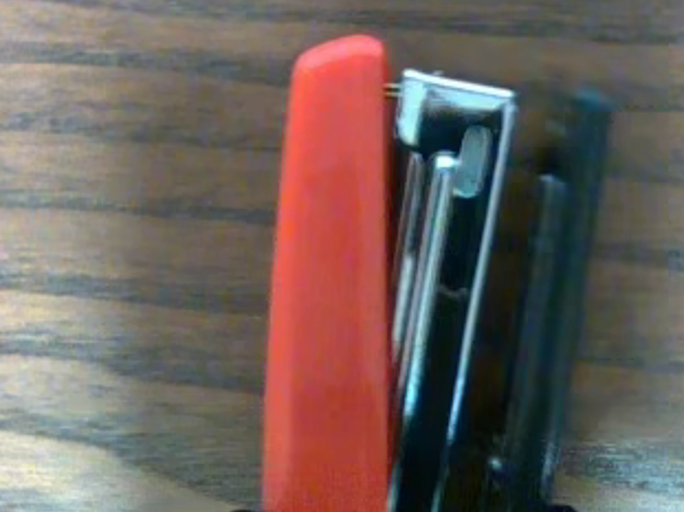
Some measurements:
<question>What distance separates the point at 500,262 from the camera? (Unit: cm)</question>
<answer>9.8</answer>
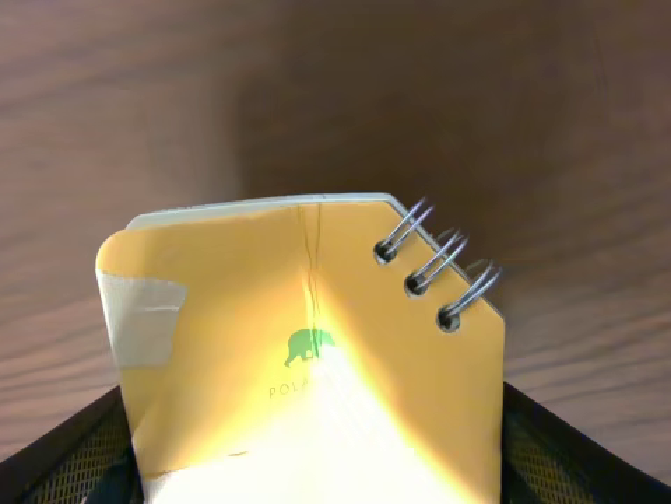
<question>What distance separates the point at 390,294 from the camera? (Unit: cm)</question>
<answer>8.5</answer>
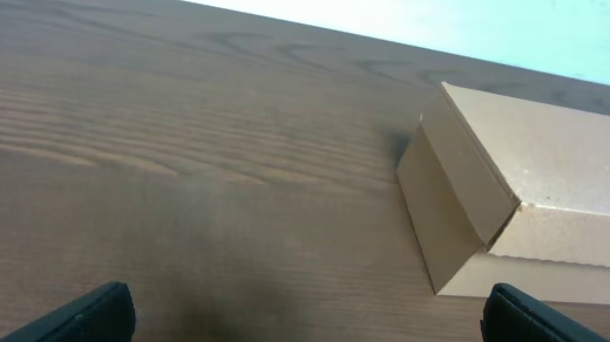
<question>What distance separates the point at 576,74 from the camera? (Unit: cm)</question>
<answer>66.9</answer>
